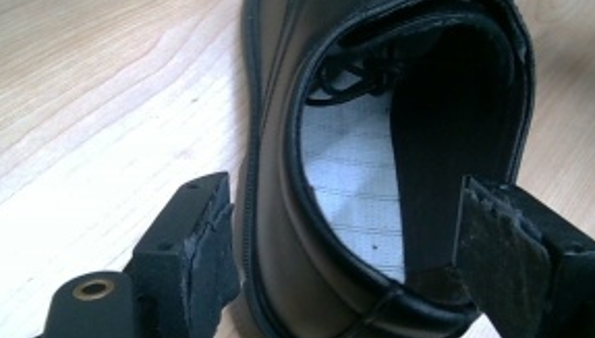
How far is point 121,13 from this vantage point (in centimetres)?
22.2

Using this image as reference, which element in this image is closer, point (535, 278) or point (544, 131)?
point (535, 278)

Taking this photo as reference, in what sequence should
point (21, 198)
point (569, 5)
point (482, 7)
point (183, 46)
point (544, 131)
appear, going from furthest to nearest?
point (569, 5) → point (544, 131) → point (183, 46) → point (21, 198) → point (482, 7)

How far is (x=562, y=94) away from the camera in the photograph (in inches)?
11.60

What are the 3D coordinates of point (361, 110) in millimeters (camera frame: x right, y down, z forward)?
(34, -30, 240)

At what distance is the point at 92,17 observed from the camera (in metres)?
0.22

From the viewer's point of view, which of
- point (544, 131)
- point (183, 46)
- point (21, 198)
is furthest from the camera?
point (544, 131)

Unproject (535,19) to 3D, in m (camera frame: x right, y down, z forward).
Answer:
(0.163, -0.101, 0.312)

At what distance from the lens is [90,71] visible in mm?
207

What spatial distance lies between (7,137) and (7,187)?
2.2 centimetres

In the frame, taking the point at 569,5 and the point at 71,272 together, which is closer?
the point at 71,272

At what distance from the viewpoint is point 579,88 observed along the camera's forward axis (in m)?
0.30

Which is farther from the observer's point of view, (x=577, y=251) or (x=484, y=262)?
(x=484, y=262)

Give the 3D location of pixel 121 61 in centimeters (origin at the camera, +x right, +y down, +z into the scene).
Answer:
(-8.2, -5.0, 21.4)

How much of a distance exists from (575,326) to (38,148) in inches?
7.76

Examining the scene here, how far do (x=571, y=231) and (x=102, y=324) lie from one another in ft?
0.25

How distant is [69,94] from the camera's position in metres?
0.20

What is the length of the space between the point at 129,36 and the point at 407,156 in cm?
14.6

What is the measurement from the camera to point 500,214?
0.09 m

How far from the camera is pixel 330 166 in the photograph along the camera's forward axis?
225 mm

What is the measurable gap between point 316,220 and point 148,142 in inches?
4.19

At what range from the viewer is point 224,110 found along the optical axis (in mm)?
220

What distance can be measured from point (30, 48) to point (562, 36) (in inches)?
12.73
